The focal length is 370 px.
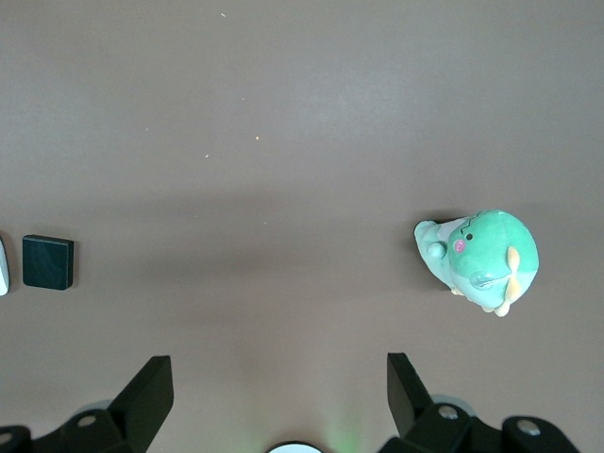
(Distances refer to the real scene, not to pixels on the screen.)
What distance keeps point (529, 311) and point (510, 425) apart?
64.5 centimetres

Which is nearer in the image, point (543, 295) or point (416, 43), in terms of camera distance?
point (416, 43)

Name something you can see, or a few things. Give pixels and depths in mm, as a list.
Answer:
- green plush dinosaur (480, 258): 435 mm
- mouse (3, 265): 597 mm

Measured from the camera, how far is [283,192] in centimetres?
58.3

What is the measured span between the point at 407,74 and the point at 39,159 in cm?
58.3

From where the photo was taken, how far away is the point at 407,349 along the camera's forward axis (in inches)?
25.60

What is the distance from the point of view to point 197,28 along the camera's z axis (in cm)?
52.6

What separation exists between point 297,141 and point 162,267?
0.307 meters

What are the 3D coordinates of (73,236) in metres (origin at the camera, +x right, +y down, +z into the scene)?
(-0.381, 0.014, 0.597)

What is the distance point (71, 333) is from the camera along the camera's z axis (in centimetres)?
63.9

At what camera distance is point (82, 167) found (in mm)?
571

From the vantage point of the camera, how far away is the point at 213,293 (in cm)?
62.2

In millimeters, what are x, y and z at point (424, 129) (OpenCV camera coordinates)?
(185, -152, 562)

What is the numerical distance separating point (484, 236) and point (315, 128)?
0.935 ft

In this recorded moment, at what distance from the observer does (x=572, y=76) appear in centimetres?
54.5

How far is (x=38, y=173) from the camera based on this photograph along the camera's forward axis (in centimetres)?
57.3

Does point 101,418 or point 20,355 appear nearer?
point 101,418
